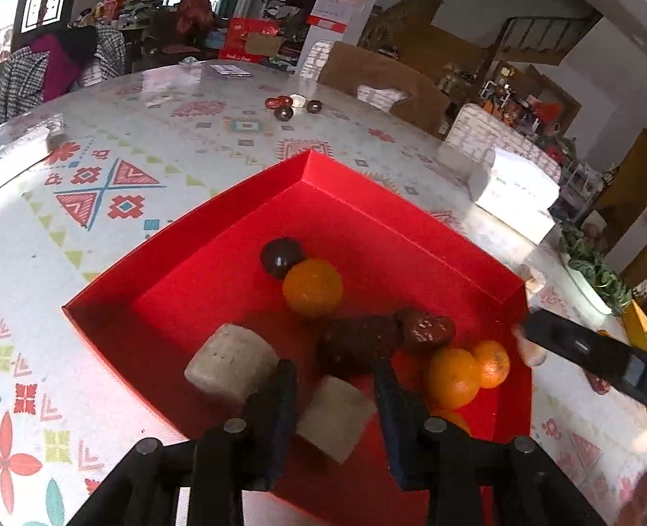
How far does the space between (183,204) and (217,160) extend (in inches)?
3.10

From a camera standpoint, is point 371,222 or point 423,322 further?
point 371,222

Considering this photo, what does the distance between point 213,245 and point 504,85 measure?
3024 mm

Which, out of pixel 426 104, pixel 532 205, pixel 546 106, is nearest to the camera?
pixel 532 205

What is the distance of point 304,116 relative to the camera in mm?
423

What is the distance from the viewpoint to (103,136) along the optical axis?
0.818ft

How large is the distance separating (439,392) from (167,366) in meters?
0.138

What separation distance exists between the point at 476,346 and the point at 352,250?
11.2 cm

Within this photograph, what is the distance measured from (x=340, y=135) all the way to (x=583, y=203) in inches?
152.38

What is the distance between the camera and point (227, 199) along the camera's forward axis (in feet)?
0.592

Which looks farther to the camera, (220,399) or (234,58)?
(234,58)

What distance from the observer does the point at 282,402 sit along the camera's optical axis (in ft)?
0.278

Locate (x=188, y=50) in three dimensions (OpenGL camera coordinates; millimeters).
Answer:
(-1356, 2159, -2226)

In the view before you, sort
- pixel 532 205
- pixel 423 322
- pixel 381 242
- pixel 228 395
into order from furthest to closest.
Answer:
pixel 532 205, pixel 381 242, pixel 423 322, pixel 228 395

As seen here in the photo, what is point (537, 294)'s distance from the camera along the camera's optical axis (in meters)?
0.287

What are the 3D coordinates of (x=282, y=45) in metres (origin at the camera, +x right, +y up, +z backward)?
(-0.366, 1.883, -2.076)

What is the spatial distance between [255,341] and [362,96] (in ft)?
2.842

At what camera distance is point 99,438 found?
88 mm

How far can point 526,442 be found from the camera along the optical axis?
55mm

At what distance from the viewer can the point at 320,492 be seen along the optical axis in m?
0.102

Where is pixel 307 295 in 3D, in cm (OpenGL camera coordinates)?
(-0.8, -1.6, -14.9)

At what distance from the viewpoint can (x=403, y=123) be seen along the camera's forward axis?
608 mm
